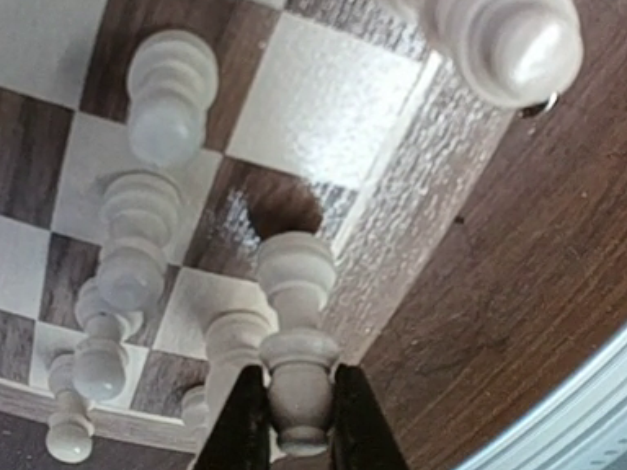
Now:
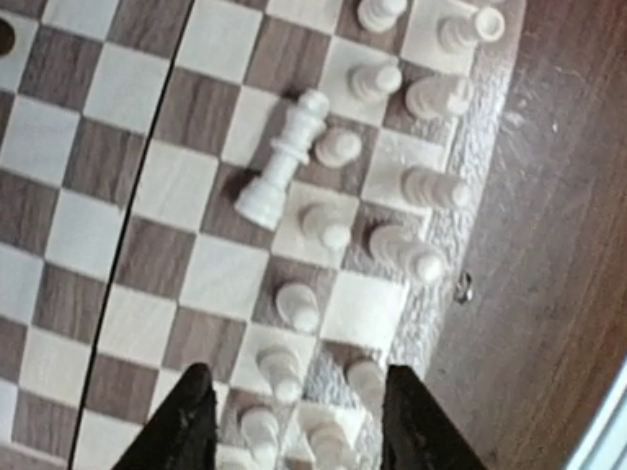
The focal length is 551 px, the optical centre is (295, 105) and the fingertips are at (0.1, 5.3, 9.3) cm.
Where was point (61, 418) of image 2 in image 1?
out of view
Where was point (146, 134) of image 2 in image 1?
out of view
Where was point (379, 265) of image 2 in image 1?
[378, 11]
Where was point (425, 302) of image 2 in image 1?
[464, 103]
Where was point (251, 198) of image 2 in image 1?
out of view
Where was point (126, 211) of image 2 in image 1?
out of view
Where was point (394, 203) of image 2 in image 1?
out of view
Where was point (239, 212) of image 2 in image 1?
out of view
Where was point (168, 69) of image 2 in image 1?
out of view
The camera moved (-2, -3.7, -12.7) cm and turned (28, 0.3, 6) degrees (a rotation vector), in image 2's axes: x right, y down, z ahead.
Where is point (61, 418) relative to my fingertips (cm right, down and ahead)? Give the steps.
Same point in image 1: out of view, so can't triangulate
Depth by eye: about 19.7 cm
Right of the camera: about -10.1 cm
Down from the camera: about 13.5 cm
Offset = (right, down, depth) - fingertips = (-10.1, 13.5, 19.7) - (0.1, 5.3, 9.3) = (-10.2, 8.2, 10.4) cm
If I closed now, would that point be between the fingertips? no
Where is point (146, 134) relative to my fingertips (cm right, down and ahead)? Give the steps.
Same point in image 1: out of view, so can't triangulate
Depth by eye: about 21.1 cm
Right of the camera: about -5.9 cm
Down from the camera: about 1.1 cm
Offset = (right, down, depth) - fingertips = (-5.9, 1.1, 21.1) - (0.1, 5.3, 9.3) = (-6.0, -4.2, 11.8) cm
If I closed now, would that point be between the fingertips? no
